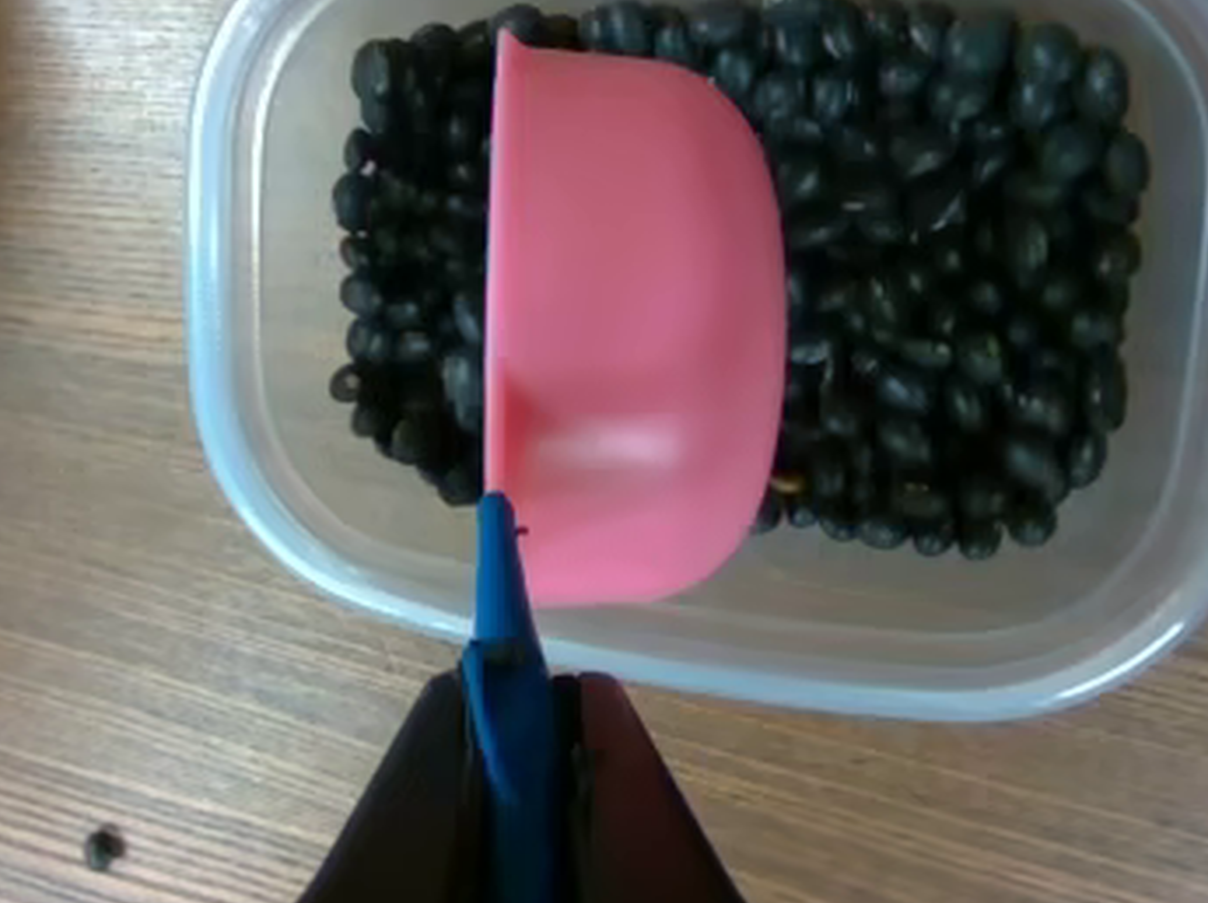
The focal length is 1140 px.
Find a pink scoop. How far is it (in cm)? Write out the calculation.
Position in the image: (635, 267)
Edges: (630, 601), (640, 62)
Span in pixels = √((640 - 630)² + (601 - 62)²) = 539 px
Real span ≈ 6.6 cm
Distance = focal length × real span / span in pixels = 1140 × 6.6 / 539 = 14.0 cm
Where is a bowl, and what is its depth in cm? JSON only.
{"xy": [831, 628], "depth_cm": 16.9}
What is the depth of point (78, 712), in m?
0.311
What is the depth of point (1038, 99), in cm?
17.3
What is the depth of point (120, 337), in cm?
28.9
